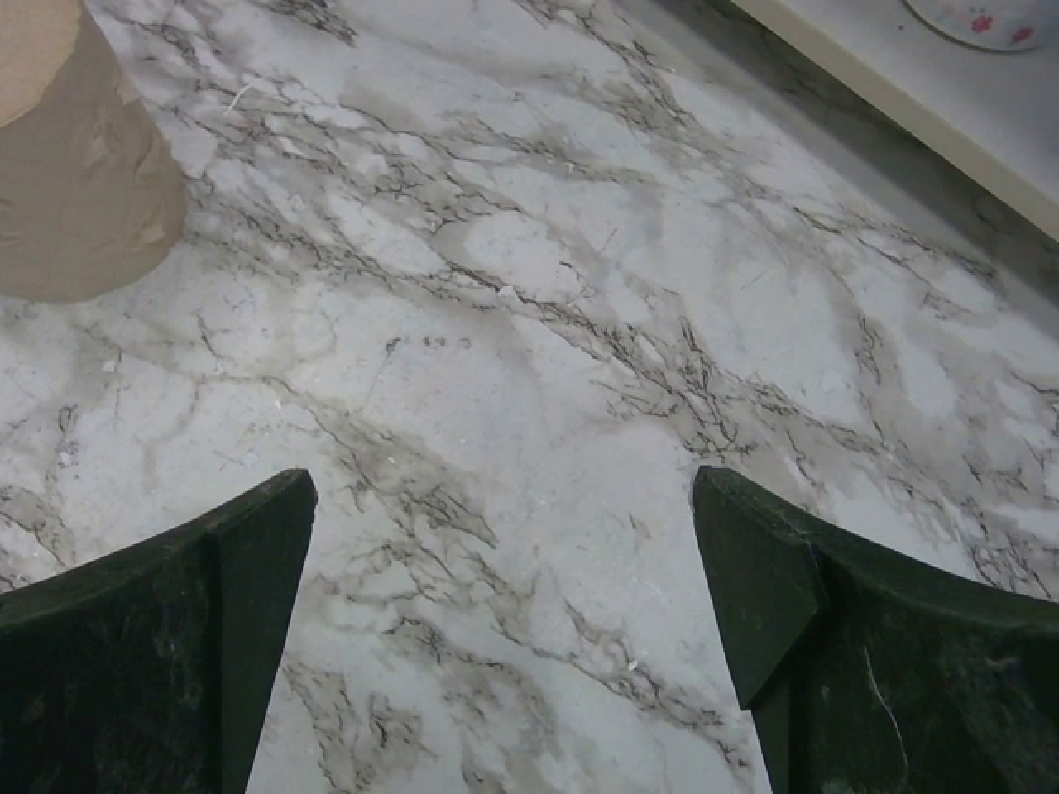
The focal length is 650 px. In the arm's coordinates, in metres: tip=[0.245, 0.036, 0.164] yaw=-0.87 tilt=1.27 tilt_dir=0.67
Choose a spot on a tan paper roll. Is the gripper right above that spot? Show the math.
Tan paper roll: at (90, 174)
Where the gripper would land: (476, 569)
Gap right in the picture: about -0.161 m
Gap up in the picture: about 0.147 m
Picture right, in the arm's axes = (cos(yaw), sin(yaw)) = (cos(-0.87), sin(-0.87)) = (0.645, -0.764)
Picture up, in the arm's axes = (-sin(yaw), cos(yaw)) = (0.764, 0.645)
Move = gap right * picture right + gap up * picture up = -0.161 * (0.645, -0.764) + 0.147 * (0.764, 0.645) = (0.008, 0.218) m
New position = tip + move = (0.245, 0.036) + (0.008, 0.218) = (0.253, 0.254) m
Length of the move = sqrt(0.008^2 + 0.218^2) = 0.218 m
Lined up (within 0.02 m)? 0.218 >= 0.02, so no
